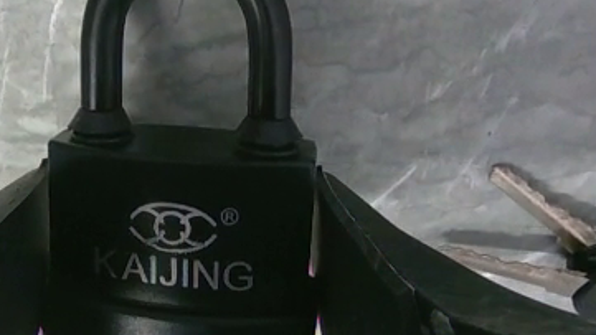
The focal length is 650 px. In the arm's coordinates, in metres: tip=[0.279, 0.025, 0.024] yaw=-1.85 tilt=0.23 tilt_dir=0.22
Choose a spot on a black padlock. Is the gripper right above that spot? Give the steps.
Black padlock: at (182, 225)
Spot straight below the gripper: (180, 182)
Offset right in the picture ≈ 0.004 m
Offset up in the picture ≈ 0.012 m (as if seen from straight overhead; perspective puts the point's pixel below the landing spot)
Picture right, in the arm's axes = (cos(yaw), sin(yaw)) = (cos(-1.85), sin(-1.85)) = (-0.276, -0.961)
Picture up, in the arm's axes = (-sin(yaw), cos(yaw)) = (0.961, -0.276)
Move = offset right * picture right + offset up * picture up = 0.004 * (-0.276, -0.961) + 0.012 * (0.961, -0.276) = (0.010, -0.007) m
Target = tip + move = (0.279, 0.025) + (0.010, -0.007) = (0.289, 0.018) m
Length of the move = sqrt(0.010^2 + (-0.007)^2) = 0.012 m
Lined up (within 0.02 m)? 0.012 < 0.02, so yes
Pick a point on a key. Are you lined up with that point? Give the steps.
Key: at (575, 233)
Spot straight below the gripper: (180, 182)
Offset right in the picture ≈ 0.097 m
Offset up in the picture ≈ -0.019 m
Picture right, in the arm's axes = (cos(yaw), sin(yaw)) = (cos(-1.85), sin(-1.85)) = (-0.276, -0.961)
Picture up, in the arm's axes = (-sin(yaw), cos(yaw)) = (0.961, -0.276)
Move = offset right * picture right + offset up * picture up = 0.097 * (-0.276, -0.961) + (-0.019) * (0.961, -0.276) = (-0.045, -0.088) m
Target = tip + move = (0.279, 0.025) + (-0.045, -0.088) = (0.234, -0.063) m
Length of the move = sqrt((-0.045)^2 + (-0.088)^2) = 0.099 m
Lined up (within 0.02 m)? 0.099 >= 0.02, so no
